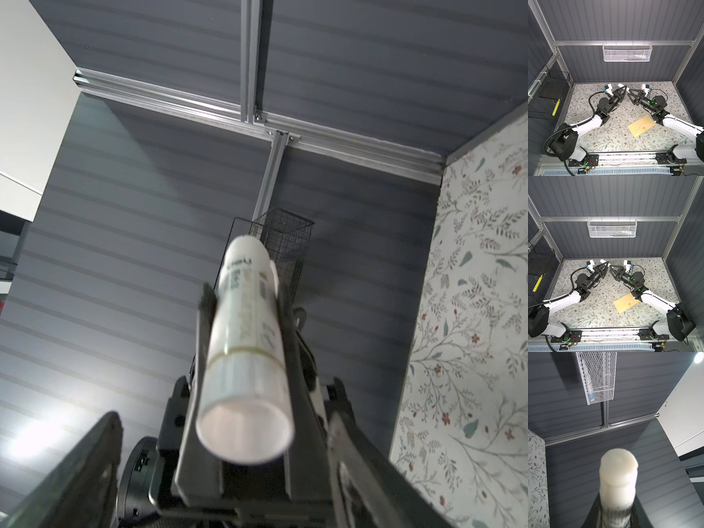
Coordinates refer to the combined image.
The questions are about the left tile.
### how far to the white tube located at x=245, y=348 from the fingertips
My estimate: 1.1 in.

